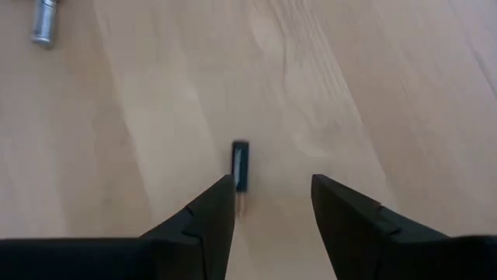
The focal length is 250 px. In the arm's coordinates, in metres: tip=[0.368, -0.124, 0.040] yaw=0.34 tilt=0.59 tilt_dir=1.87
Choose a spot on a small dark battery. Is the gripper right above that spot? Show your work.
Small dark battery: pixel (241, 165)
Where the gripper would land: (265, 188)
Gap right in the image ~ -0.015 m
Gap up in the image ~ 0.013 m
Image right, in the arm's axes = (cos(yaw), sin(yaw)) = (cos(0.34), sin(0.34)) = (0.943, 0.333)
Image up, in the arm's axes = (-sin(yaw), cos(yaw)) = (-0.333, 0.943)
Move = gap right * image right + gap up * image up = -0.015 * (0.943, 0.333) + 0.013 * (-0.333, 0.943) = (-0.018, 0.007) m
Target = tip + move = (0.368, -0.124) + (-0.018, 0.007) = (0.350, -0.117) m
Length of the move = sqrt((-0.018)**2 + 0.007**2) = 0.019 m
Lined up (within 0.02 m)? 0.019 < 0.02, so yes
